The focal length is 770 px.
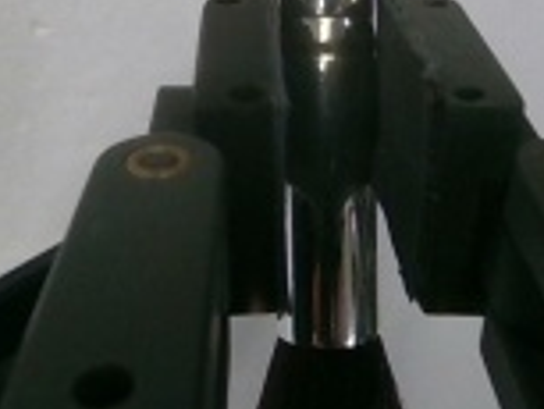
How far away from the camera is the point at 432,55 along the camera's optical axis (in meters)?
0.088

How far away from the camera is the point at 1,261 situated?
15.4 cm

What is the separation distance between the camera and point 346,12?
0.328 ft

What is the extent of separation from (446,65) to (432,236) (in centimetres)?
1.9

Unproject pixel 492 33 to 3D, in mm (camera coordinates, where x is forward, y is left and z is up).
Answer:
(172, -50, 39)

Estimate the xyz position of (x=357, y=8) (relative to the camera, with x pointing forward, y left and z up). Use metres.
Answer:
(0.101, -0.011, 0.026)

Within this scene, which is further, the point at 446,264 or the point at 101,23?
the point at 101,23

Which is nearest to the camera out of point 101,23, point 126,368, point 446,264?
point 126,368

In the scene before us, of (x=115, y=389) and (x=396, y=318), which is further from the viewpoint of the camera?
(x=396, y=318)

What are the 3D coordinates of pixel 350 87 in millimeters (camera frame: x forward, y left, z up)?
(101, -10, 16)

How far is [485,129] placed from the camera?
0.265ft

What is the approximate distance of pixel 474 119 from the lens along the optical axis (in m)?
0.080

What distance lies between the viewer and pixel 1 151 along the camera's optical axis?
156mm

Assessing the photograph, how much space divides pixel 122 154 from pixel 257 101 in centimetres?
1.6

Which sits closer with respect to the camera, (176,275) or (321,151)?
(176,275)

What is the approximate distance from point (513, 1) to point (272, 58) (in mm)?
104

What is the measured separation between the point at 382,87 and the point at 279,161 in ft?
0.078

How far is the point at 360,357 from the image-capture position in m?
0.104

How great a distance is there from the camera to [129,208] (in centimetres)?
7.3

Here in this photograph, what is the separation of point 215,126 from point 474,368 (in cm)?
10.3

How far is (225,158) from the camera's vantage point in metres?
0.085

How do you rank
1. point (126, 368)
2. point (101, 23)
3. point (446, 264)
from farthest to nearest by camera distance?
point (101, 23) > point (446, 264) > point (126, 368)
